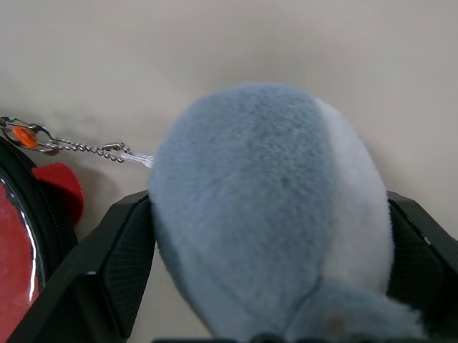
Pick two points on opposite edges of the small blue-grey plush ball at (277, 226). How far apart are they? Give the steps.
Actual span: about 6.4 cm
Endpoints: (163, 259), (387, 195)
Span in pixels = sqrt((387 - 163)^2 + (259 - 195)^2) = 233 px
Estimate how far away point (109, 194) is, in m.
0.132
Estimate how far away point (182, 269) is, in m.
0.073
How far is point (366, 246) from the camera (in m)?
0.067
